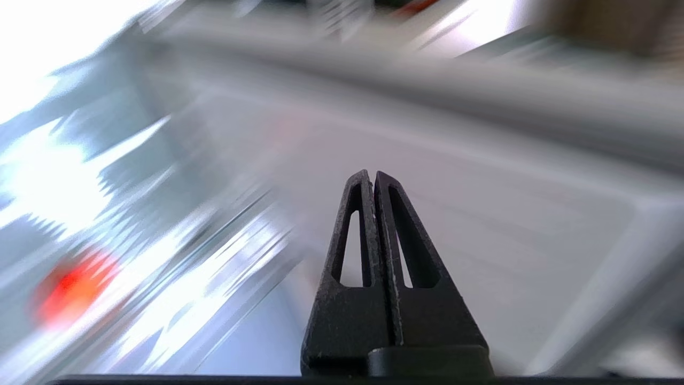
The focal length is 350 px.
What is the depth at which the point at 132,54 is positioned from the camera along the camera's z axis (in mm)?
456

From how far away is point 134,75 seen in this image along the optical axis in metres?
0.489

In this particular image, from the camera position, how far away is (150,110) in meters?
0.529
